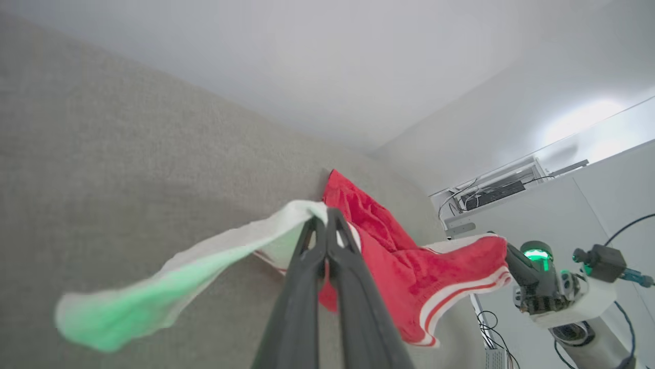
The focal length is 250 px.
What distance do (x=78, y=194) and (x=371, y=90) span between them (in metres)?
0.51

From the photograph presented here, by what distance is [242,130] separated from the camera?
317mm

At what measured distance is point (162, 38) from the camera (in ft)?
1.14

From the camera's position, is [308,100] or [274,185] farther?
[308,100]

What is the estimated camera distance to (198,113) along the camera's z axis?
0.28 m

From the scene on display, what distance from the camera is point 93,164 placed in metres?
0.18

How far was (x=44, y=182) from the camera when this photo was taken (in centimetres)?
15.5

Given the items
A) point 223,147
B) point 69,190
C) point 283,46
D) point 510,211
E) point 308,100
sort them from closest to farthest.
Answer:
point 69,190 < point 223,147 < point 283,46 < point 308,100 < point 510,211

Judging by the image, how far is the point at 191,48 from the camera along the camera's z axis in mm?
371

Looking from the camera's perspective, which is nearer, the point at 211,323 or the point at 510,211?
the point at 211,323

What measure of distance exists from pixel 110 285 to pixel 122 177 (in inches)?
3.12

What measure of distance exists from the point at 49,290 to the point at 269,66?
0.40 m

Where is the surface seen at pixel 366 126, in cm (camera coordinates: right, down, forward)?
(10.6, -13.0, 66.4)

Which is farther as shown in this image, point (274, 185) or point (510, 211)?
point (510, 211)

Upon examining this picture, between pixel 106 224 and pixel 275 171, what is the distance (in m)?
0.18

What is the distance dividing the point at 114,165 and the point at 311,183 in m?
0.23

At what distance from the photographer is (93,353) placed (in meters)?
0.14

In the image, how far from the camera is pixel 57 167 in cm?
16.4

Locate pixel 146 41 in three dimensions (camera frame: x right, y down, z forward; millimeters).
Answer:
(-251, -189, 344)

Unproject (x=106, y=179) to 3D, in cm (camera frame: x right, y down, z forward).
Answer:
(-16.2, 0.2, 18.2)

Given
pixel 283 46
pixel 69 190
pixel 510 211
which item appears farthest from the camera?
pixel 510 211

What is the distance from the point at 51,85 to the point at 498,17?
639 mm

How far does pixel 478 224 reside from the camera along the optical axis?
1347mm
